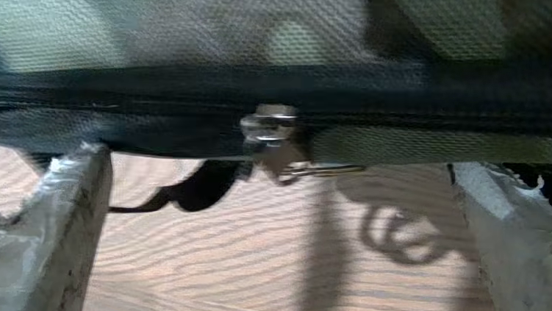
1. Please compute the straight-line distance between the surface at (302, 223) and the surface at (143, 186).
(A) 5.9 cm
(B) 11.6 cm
B
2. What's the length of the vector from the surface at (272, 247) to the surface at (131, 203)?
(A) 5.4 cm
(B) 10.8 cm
B
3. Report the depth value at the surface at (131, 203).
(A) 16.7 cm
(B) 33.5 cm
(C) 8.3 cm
B
